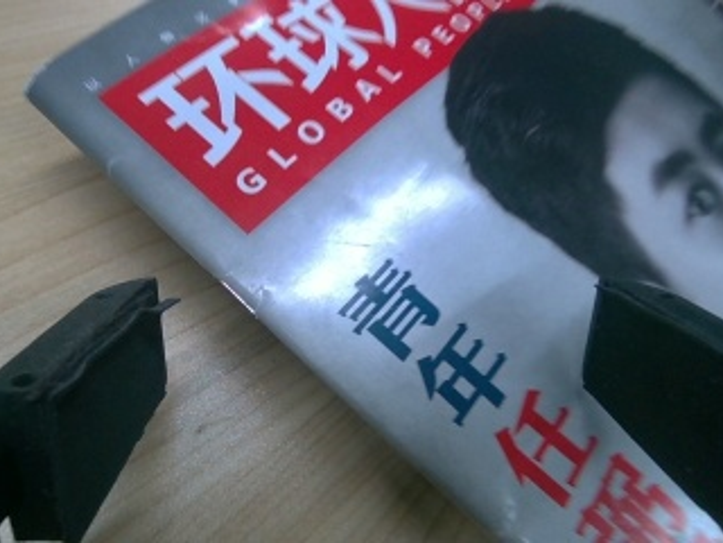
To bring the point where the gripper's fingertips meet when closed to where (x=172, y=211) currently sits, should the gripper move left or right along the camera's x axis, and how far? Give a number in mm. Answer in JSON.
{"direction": "left", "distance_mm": 41}

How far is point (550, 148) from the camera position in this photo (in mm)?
130

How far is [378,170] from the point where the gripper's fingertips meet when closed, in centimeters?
3.1

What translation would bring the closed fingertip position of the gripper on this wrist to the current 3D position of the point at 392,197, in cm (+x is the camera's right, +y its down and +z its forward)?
(0.6, -2.3, -0.6)

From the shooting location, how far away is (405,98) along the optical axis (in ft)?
0.386

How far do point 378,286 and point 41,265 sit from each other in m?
0.083

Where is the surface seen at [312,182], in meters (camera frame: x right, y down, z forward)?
(-0.011, -0.020, 0.110)

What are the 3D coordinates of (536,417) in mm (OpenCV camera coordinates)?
(34, 28, 98)

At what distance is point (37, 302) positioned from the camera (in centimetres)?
11.0

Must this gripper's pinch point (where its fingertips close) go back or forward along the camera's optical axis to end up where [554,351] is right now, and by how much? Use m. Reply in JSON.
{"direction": "back", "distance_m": 0.020}

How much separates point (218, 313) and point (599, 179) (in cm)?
10.4

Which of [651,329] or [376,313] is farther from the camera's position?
[376,313]

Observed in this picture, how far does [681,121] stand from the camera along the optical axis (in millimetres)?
156

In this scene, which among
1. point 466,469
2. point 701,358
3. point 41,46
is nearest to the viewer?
point 701,358

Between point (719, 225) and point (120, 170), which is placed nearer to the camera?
point (120, 170)

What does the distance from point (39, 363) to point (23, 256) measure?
7.0cm

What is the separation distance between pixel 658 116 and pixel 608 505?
0.118 meters

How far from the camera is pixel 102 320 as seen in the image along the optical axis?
0.070 metres

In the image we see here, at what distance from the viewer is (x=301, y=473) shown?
11.2cm

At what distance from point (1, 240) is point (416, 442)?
0.357ft

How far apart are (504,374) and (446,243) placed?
0.029m

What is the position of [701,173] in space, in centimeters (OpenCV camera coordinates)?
(9.6, -2.8, 14.6)

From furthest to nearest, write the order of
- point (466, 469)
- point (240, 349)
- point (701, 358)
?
1. point (240, 349)
2. point (466, 469)
3. point (701, 358)

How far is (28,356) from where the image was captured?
6.1cm

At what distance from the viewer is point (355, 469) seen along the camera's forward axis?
11.6 cm

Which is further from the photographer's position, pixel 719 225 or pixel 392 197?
pixel 719 225

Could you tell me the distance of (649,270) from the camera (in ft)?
0.357
